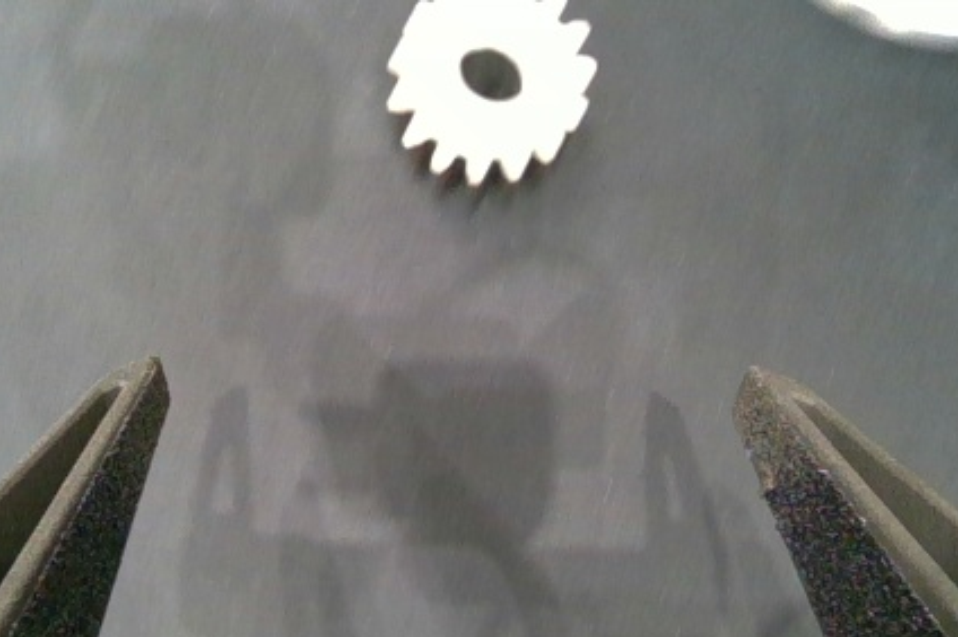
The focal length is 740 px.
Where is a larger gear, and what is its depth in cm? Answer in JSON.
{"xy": [493, 68], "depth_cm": 16.4}
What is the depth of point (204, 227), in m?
0.184
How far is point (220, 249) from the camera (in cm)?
18.4
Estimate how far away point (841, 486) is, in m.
0.093
